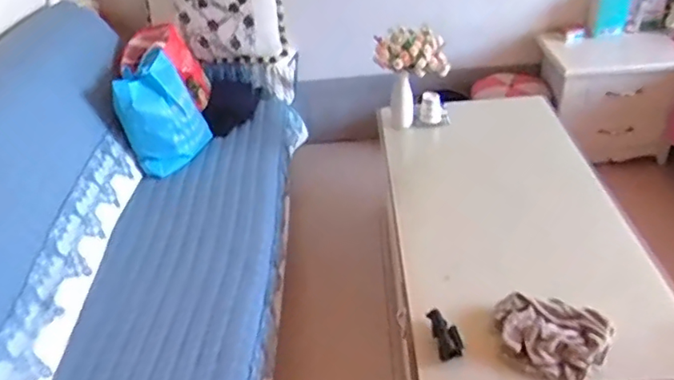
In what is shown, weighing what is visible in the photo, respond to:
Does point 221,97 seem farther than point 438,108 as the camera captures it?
Yes

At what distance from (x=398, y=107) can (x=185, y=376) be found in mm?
834

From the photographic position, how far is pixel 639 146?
160.3 cm

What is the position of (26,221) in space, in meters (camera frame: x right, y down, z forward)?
(-0.697, 0.071, 1.263)

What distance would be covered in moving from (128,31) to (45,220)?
857 mm

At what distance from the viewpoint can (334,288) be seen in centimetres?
192.7

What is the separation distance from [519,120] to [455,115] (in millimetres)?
163

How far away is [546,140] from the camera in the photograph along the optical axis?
4.622 ft

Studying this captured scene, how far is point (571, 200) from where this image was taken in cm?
137.6

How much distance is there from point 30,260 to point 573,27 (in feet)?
4.66

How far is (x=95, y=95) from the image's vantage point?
158.8 centimetres

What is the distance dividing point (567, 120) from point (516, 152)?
0.785ft

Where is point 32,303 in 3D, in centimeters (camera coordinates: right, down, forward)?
(-65.4, 24.3, 120.7)

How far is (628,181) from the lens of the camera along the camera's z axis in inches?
61.16

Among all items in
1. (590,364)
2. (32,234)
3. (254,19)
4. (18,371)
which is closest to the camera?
(590,364)

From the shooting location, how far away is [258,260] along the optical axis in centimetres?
138.9

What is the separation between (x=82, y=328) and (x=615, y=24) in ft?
4.86

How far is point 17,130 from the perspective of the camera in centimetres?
132.4

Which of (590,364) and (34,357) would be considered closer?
(590,364)

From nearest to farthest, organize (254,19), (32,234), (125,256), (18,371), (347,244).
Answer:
1. (18,371)
2. (32,234)
3. (125,256)
4. (254,19)
5. (347,244)

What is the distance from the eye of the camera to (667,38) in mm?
1425

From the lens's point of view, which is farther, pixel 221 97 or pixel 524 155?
pixel 221 97

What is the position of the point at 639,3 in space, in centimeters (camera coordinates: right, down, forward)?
(71.2, -43.8, 132.7)
